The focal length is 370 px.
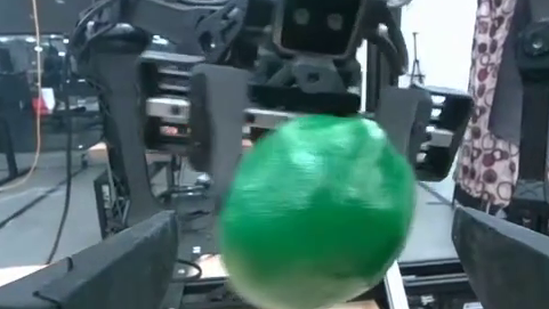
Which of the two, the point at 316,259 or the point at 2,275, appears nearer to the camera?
the point at 316,259

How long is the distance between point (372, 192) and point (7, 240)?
3.312 meters

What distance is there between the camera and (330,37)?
0.204 meters

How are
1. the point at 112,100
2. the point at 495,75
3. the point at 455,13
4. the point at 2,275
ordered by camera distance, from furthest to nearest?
the point at 455,13 → the point at 495,75 → the point at 2,275 → the point at 112,100

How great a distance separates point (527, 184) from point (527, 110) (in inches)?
4.76

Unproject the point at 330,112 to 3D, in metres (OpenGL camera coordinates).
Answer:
(0.032, 0.024, -0.208)

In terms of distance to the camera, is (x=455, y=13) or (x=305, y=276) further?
(x=455, y=13)

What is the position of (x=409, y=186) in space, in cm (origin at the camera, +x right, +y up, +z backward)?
(4.3, -1.0, -11.7)

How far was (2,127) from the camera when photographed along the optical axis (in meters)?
3.935

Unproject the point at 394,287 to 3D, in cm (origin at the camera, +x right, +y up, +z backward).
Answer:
(16.8, -18.8, -51.0)

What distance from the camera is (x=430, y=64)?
155.35 inches

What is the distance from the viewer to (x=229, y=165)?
0.494ft

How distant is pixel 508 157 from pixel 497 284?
2711mm

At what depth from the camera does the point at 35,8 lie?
149.66 inches

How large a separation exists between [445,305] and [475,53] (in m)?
2.598

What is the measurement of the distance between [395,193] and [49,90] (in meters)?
4.502

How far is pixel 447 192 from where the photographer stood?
330.3 cm

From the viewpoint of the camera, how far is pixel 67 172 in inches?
156.48

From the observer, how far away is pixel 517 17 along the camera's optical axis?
2230mm

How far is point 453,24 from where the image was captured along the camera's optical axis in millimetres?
3532

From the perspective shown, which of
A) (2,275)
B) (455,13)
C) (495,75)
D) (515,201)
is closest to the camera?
(515,201)

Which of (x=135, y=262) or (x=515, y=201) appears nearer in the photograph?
(x=135, y=262)

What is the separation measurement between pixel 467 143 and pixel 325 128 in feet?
10.067
